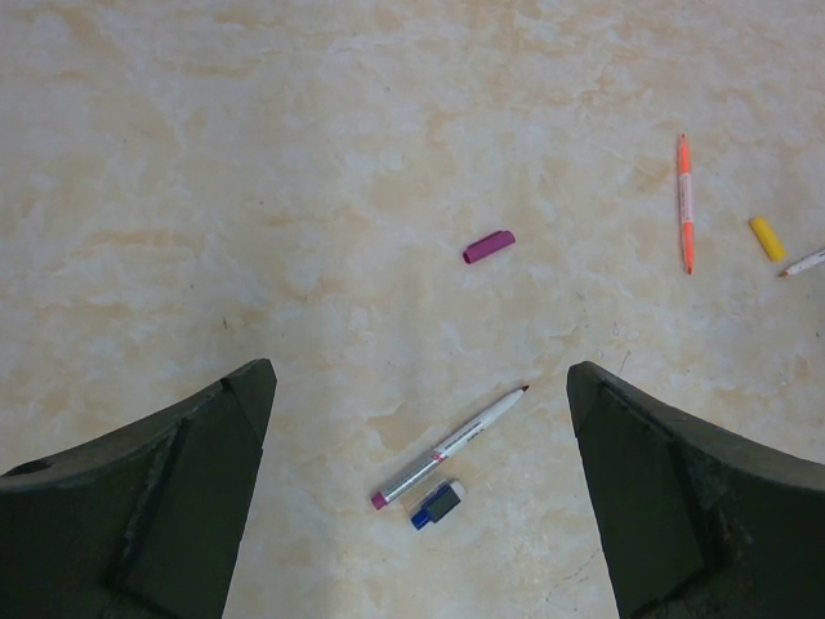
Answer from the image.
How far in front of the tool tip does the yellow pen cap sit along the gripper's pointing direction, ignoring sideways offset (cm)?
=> Roughly 25.0 centimetres
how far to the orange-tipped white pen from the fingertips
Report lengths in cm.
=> Roughly 39.5 centimetres
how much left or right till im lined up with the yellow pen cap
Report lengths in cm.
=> Right: 30.9 centimetres
